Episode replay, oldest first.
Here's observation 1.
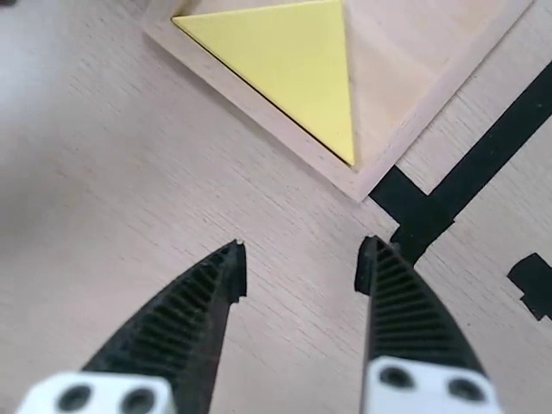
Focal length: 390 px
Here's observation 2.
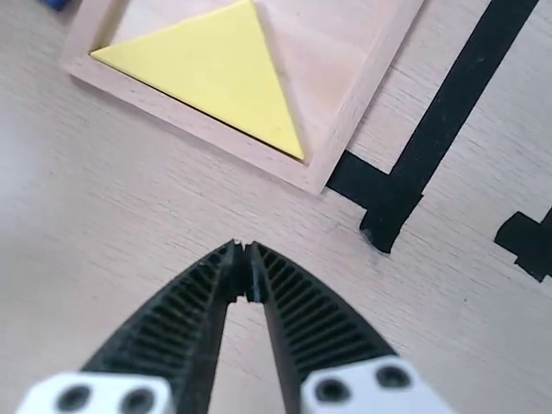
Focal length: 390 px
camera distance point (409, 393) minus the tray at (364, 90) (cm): -9.9
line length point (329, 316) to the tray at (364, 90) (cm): 11.2
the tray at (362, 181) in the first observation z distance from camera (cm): 18.2
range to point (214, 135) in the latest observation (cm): 17.4
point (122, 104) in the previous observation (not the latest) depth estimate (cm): 17.3
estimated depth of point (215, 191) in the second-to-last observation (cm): 18.3
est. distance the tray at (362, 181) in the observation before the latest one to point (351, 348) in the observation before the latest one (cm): 8.9
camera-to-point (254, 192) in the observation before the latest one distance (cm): 18.4
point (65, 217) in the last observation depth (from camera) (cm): 18.0
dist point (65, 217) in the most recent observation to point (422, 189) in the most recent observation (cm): 16.5
